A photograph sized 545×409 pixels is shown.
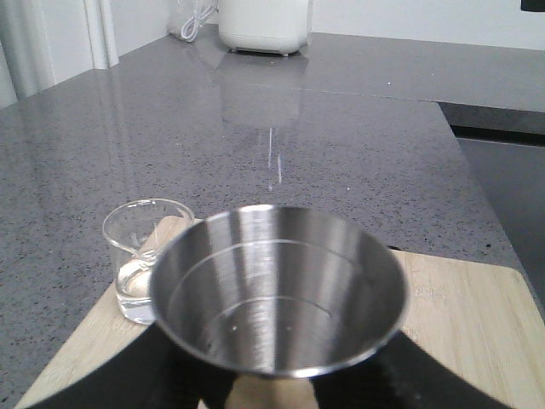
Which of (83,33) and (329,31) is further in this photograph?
(329,31)

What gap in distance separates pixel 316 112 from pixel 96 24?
1.449 feet

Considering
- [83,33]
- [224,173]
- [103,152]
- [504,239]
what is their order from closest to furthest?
[504,239], [224,173], [103,152], [83,33]

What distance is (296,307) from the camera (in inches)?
4.58

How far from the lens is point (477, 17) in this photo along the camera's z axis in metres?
1.141

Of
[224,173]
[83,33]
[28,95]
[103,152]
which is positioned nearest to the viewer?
[224,173]

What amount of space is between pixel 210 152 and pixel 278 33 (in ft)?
1.643

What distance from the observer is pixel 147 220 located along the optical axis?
0.254m

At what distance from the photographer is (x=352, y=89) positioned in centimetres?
76.1

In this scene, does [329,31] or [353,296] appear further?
[329,31]

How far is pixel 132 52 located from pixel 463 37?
0.879m

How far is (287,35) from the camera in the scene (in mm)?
906

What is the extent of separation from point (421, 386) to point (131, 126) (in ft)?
1.817

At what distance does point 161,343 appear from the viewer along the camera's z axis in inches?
2.94

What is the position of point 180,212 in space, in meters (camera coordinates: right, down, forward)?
(-0.056, 0.015, 0.257)

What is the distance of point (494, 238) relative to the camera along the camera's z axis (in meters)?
0.377

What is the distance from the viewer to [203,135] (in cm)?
54.8

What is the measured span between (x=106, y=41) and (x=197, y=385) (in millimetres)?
845

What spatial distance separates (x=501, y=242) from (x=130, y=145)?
1.351ft

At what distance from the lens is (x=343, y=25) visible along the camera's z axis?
47.64 inches

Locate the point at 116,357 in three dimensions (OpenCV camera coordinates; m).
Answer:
(-0.027, 0.029, 0.073)

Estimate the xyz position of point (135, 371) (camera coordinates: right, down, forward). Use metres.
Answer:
(-0.022, 0.029, 0.067)
